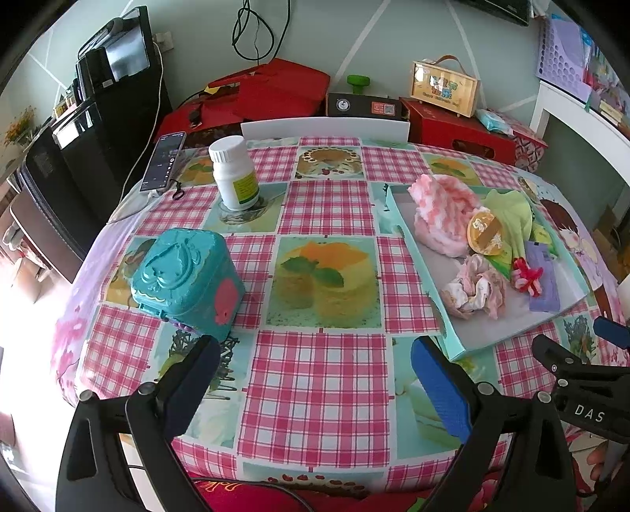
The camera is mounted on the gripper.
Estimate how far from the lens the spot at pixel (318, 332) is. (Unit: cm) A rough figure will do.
Approximately 22 centimeters

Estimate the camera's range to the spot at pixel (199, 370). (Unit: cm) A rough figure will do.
Approximately 8 centimeters

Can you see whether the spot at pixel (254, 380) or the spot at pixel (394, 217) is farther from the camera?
The spot at pixel (394, 217)

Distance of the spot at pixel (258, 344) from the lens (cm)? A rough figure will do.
Approximately 22 centimeters

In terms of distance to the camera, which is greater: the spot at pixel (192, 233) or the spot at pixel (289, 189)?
The spot at pixel (289, 189)

